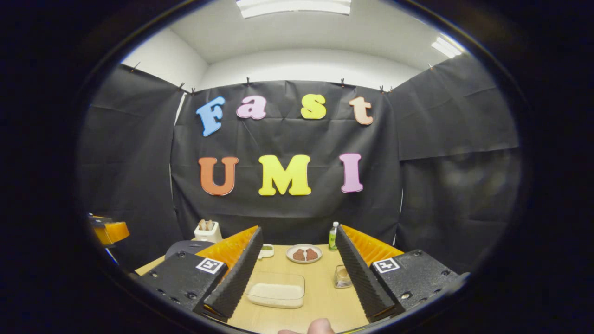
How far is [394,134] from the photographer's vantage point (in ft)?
3.481

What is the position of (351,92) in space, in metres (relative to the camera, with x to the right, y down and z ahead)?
(0.510, -0.827, 1.142)

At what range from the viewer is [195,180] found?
2.831 feet

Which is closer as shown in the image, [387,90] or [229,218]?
[229,218]

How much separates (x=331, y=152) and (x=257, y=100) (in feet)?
2.465

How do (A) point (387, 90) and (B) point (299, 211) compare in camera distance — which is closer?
(B) point (299, 211)

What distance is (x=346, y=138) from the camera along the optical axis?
106.9 cm

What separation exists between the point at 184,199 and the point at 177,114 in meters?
0.739

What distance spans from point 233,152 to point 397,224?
1.433m

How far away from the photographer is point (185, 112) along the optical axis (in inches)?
32.38

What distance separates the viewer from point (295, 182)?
3.353 feet

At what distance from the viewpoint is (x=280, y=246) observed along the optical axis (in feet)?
2.713

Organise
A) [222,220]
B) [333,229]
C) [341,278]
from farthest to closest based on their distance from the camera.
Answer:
[222,220]
[333,229]
[341,278]

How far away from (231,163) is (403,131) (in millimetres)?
1401

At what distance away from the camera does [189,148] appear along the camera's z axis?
33.38 inches

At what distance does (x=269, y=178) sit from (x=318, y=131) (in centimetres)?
53.1

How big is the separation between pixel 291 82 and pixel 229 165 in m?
0.957

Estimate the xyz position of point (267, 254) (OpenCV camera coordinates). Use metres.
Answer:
(-0.169, 0.538, 0.705)

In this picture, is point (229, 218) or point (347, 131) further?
point (347, 131)

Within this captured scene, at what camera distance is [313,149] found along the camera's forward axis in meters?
1.062

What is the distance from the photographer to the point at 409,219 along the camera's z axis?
0.838m

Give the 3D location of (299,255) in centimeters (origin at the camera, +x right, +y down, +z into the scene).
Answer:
(1.0, 53.7, 70.6)

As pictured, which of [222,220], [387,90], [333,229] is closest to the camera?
[333,229]
